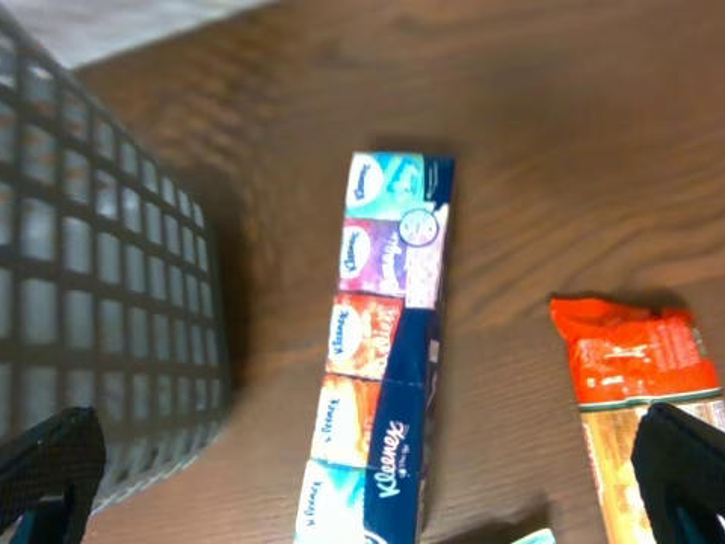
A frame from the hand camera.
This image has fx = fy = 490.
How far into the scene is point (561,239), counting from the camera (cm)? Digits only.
36.2
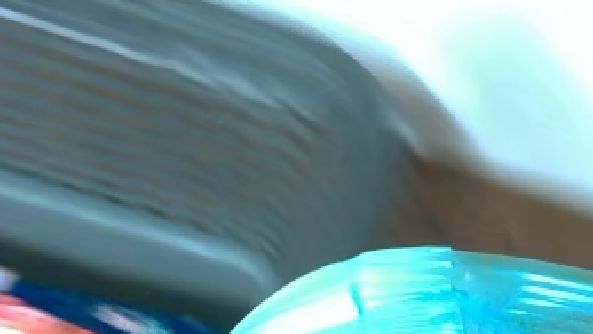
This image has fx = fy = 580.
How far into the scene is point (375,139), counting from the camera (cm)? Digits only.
60.4
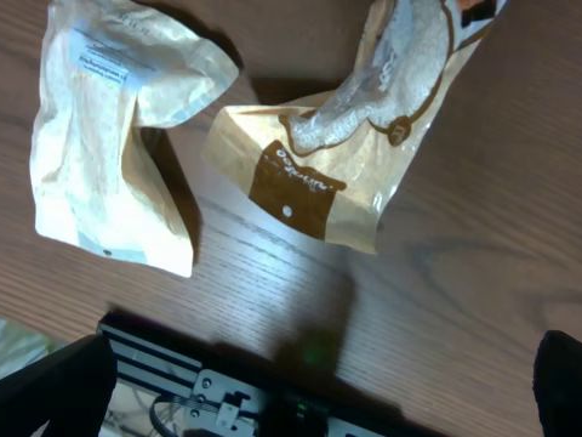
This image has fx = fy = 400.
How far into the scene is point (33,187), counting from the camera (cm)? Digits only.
34.6
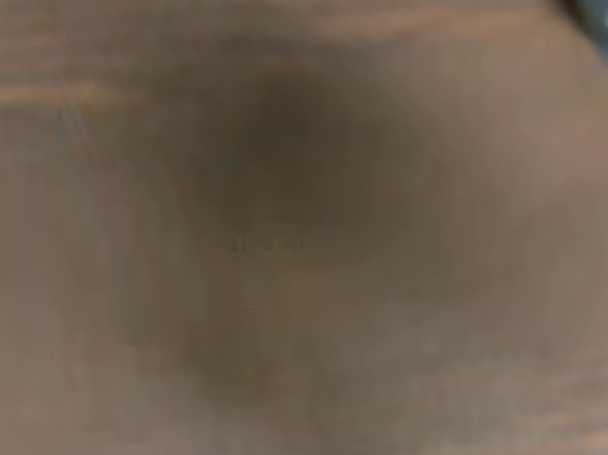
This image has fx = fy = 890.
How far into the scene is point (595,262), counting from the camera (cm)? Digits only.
33.4
